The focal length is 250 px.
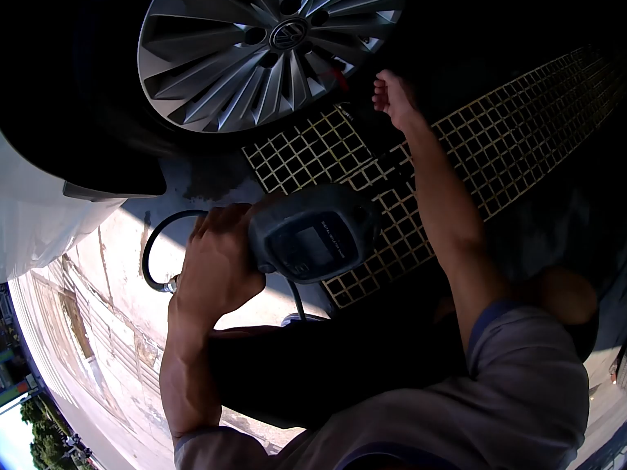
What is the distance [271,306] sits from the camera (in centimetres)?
69.4

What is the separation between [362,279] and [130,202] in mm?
877

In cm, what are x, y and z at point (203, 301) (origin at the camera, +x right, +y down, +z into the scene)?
(-10.6, 6.4, 22.1)

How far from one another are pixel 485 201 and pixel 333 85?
448 millimetres

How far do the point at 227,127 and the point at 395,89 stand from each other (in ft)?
1.022

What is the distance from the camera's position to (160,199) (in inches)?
29.12

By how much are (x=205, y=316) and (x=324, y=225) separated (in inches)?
5.78

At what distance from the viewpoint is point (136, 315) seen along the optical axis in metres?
0.976

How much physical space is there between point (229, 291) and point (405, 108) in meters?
0.400

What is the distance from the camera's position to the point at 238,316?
708 millimetres

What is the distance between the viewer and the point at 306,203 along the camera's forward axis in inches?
8.00

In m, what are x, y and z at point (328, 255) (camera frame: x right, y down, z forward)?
(0.015, 0.019, 0.239)

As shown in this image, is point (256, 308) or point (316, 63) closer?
point (316, 63)

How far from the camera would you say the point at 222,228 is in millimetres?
242

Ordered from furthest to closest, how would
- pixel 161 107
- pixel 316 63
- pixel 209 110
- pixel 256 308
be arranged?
pixel 256 308 > pixel 316 63 > pixel 209 110 > pixel 161 107

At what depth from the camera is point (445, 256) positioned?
0.304 metres

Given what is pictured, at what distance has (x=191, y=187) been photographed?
2.264 feet

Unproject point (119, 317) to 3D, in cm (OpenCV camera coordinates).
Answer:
(-108.6, 45.0, 103.0)

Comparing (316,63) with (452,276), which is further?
(316,63)

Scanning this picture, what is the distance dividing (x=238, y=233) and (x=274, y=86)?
11.61 inches

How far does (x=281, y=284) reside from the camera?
0.673 meters

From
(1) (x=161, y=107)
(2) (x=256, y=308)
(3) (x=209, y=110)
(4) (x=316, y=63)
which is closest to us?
(1) (x=161, y=107)

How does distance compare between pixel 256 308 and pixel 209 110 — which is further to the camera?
pixel 256 308
